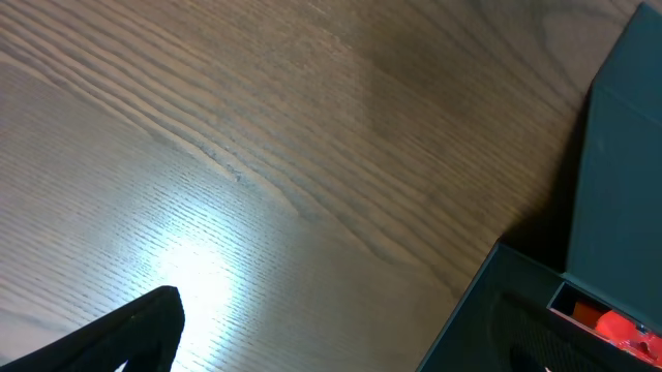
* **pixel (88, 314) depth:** 28.9 centimeters.
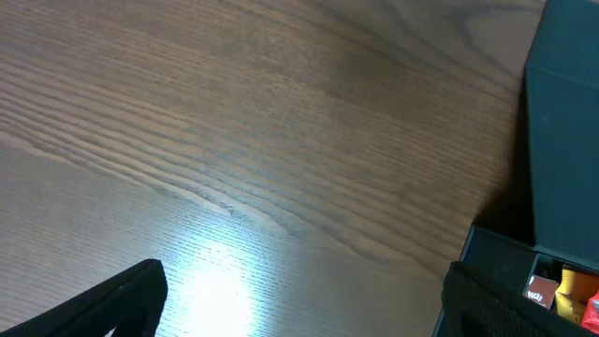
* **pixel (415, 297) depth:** 30.6 centimeters.
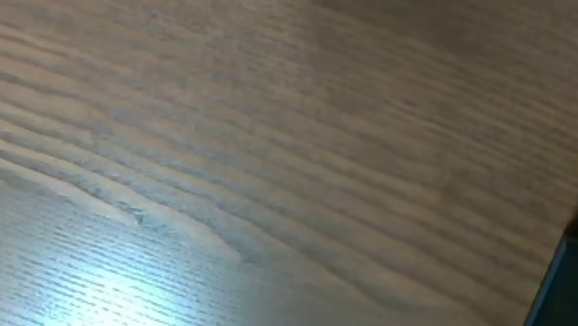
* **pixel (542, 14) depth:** 29.6 centimeters.
